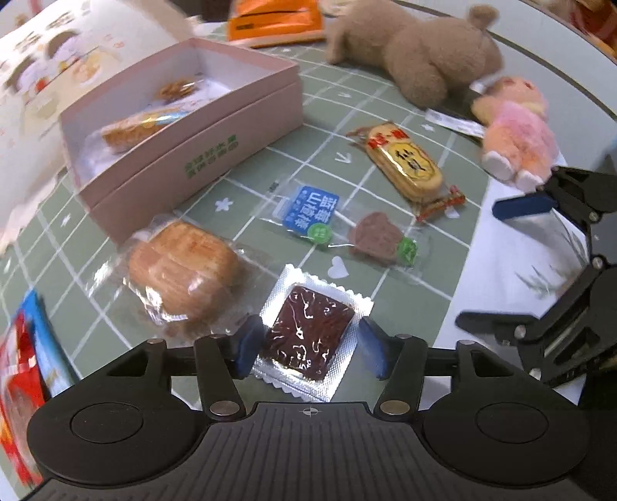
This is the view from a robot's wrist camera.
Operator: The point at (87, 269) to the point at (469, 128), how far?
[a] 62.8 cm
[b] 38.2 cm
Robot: b
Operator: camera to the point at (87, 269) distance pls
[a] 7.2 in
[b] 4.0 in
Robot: a
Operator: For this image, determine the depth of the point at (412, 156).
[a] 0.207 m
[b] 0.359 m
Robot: a
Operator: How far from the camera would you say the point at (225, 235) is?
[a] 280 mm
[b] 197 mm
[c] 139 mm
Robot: b
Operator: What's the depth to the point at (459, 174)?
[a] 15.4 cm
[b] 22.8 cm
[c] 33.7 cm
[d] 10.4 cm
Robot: b
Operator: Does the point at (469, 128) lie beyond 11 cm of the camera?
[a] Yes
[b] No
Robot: a
